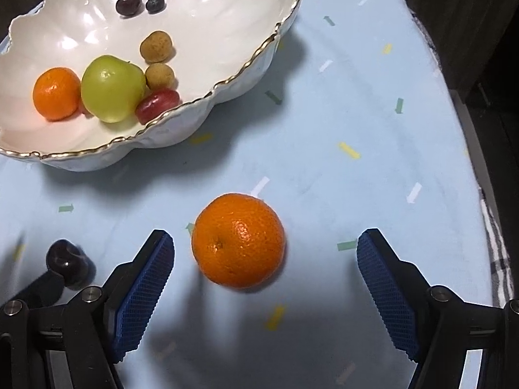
Along the camera's viewing axis, the dark cherry at [129, 1] is 266 millimetres out.
Along the camera's viewing axis, the green apple at [113, 82] is 176 millimetres out.
Along the camera's viewing axis, the orange at [237, 238] is 131 millimetres out.
A gripper closing on the orange at [237, 238] needs an opening of about 45 millimetres.
